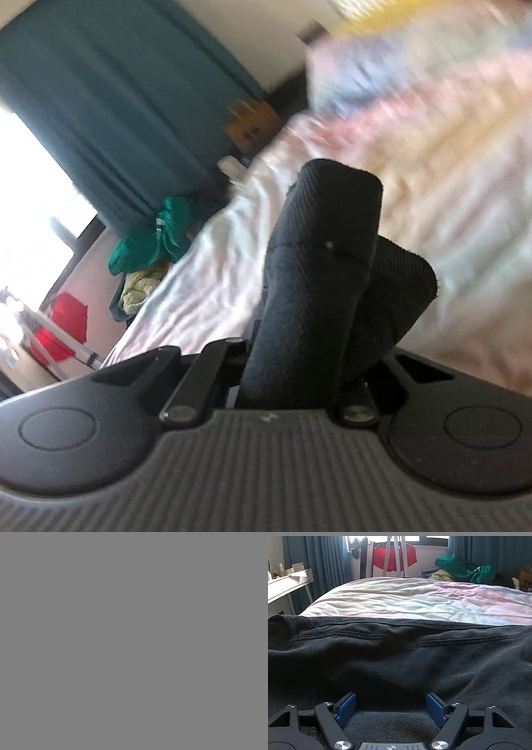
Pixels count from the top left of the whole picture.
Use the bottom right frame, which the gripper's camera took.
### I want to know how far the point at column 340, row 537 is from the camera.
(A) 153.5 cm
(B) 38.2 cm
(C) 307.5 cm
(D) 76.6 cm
(A) 153.5 cm

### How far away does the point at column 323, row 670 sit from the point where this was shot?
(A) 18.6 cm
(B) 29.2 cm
(A) 18.6 cm

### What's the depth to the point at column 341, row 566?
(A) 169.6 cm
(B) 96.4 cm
(A) 169.6 cm

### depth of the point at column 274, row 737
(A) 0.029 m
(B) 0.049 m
(B) 0.049 m

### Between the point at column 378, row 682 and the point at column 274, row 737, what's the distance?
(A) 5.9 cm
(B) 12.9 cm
(B) 12.9 cm

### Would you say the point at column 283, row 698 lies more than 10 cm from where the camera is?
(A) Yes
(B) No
(A) Yes

